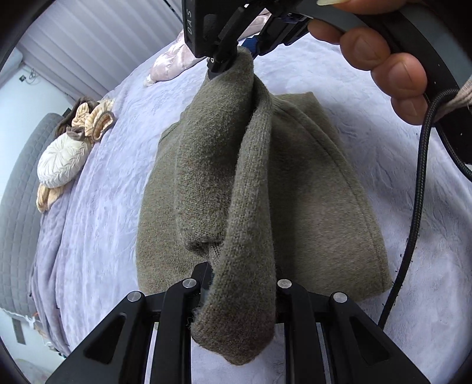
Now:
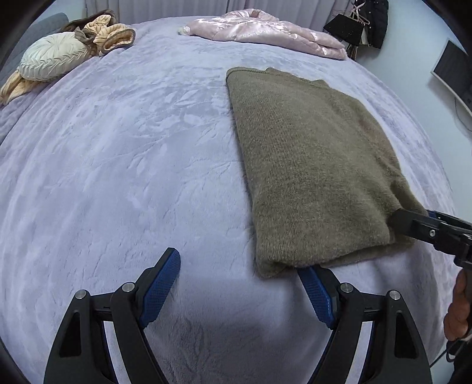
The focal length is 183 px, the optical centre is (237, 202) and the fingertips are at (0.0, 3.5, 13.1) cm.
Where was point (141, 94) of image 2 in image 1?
[124, 188]
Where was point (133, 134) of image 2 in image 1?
[126, 231]
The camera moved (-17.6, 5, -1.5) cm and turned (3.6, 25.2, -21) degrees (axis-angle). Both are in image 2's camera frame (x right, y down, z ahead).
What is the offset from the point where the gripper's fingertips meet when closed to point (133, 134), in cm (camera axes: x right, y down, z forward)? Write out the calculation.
Match in image 1: (126, 231)
Lens distortion: too large to triangulate
Estimated depth ≈ 17.6 cm
Right of the camera ≈ -12.2 cm
Down from the camera ≈ -7.9 cm
Offset = (right, down, depth) - fingertips = (-12.2, -7.9, 17.6) - (0.0, 3.5, 13.1) = (-12.2, -11.4, 4.5) cm
Would the fingertips close on that exact spot? no
